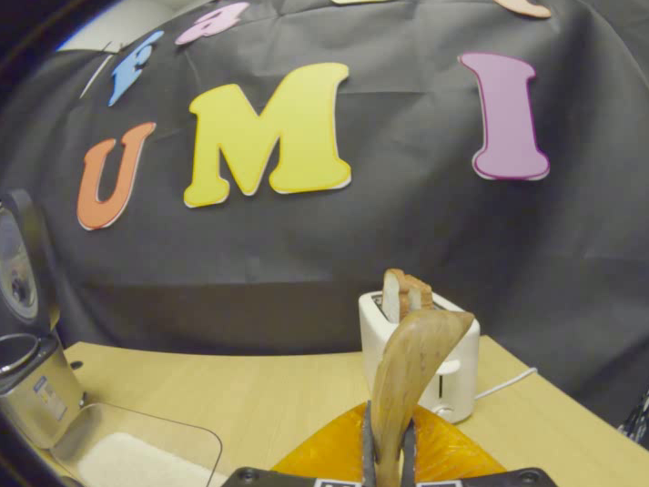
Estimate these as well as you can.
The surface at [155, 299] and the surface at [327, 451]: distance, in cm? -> 66.2 cm
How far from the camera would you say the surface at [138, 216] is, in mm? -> 607 mm
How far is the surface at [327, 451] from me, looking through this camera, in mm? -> 81 mm
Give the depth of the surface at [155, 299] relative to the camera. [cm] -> 60.7 cm
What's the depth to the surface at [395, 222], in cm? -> 49.6 cm
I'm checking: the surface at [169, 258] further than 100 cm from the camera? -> Nope
